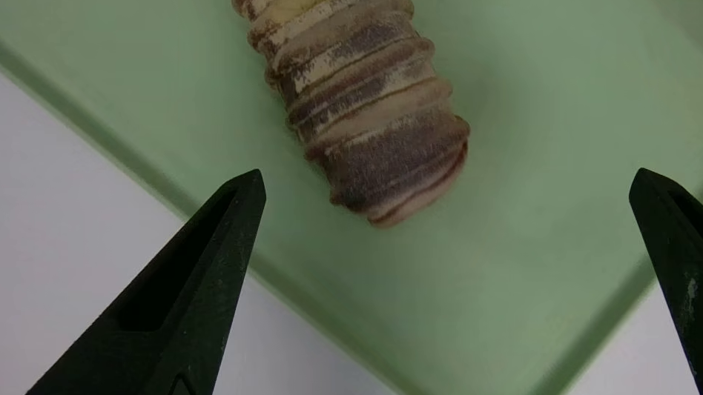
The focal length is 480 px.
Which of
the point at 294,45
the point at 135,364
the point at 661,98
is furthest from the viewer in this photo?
the point at 661,98

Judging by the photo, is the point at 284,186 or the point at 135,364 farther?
the point at 284,186

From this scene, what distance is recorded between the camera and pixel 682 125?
0.226 metres

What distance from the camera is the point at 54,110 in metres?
0.225

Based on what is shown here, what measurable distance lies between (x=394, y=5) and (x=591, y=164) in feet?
0.403

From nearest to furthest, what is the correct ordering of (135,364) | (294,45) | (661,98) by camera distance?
(135,364)
(294,45)
(661,98)

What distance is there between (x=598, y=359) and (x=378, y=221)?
0.135 meters

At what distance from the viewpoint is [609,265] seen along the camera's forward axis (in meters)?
0.227

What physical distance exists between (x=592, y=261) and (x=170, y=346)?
213 millimetres

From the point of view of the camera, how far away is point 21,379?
234 millimetres

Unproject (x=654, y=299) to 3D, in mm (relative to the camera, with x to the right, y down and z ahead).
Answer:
(154, 52, 228)

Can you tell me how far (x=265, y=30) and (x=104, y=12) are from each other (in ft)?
0.290

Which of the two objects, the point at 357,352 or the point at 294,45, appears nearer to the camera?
the point at 294,45

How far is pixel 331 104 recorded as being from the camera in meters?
0.189

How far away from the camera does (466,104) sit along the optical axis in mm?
228

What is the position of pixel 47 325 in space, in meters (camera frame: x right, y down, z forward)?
(-0.138, 0.059, 0.234)

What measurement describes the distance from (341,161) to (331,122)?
0.052ft

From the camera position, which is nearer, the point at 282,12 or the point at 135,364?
the point at 135,364

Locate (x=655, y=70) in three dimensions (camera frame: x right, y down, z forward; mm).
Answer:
(152, -64, 226)

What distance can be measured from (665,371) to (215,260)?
0.243 meters

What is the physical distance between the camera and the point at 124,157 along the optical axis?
231 millimetres

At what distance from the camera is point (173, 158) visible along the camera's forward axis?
0.757 feet

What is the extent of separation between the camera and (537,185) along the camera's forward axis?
227 millimetres
